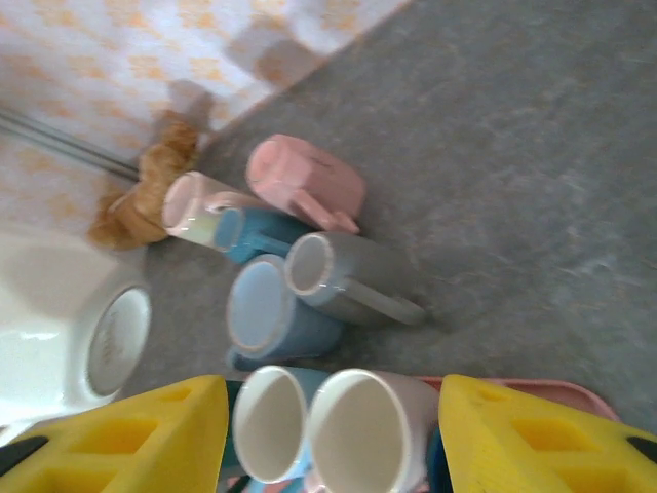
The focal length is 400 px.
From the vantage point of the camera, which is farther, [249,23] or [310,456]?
[249,23]

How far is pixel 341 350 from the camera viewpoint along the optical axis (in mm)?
412

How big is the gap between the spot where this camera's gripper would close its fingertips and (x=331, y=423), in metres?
0.212

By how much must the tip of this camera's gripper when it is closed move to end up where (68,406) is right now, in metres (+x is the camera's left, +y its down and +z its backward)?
(0.096, 0.024, -0.050)

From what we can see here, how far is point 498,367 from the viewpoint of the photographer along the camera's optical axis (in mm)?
307

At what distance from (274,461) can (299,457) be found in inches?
1.72

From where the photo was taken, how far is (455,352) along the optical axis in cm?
33.3

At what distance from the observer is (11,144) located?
716 millimetres

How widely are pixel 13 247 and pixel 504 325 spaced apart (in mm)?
309

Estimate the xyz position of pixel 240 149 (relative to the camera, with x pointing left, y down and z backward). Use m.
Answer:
(0.153, -0.156, -0.668)

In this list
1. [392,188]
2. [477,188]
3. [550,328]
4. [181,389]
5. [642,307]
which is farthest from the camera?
[392,188]

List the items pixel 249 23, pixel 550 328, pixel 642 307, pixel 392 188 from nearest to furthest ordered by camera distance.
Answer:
1. pixel 642 307
2. pixel 550 328
3. pixel 392 188
4. pixel 249 23

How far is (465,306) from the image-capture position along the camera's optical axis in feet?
1.108

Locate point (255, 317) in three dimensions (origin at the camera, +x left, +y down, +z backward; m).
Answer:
(0.075, 0.072, -0.387)

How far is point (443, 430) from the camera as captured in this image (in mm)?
91

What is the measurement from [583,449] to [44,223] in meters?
0.876

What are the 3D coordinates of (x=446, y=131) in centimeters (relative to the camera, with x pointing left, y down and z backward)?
(-11.4, -11.1, -40.2)

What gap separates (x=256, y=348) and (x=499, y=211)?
9.79 inches

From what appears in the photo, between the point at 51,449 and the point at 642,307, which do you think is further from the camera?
the point at 642,307

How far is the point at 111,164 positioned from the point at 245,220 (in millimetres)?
569

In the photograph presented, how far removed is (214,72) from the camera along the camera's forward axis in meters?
0.615

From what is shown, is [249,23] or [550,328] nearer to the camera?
[550,328]

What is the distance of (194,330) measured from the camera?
60.8 centimetres

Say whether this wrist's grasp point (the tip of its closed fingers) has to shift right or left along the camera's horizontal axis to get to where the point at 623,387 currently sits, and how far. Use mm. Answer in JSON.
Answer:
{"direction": "right", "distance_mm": 186}

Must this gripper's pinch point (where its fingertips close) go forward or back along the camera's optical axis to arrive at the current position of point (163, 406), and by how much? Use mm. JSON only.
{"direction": "back", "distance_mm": 20}

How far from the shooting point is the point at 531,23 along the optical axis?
0.372 m

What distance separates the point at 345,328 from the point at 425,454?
18.8 cm
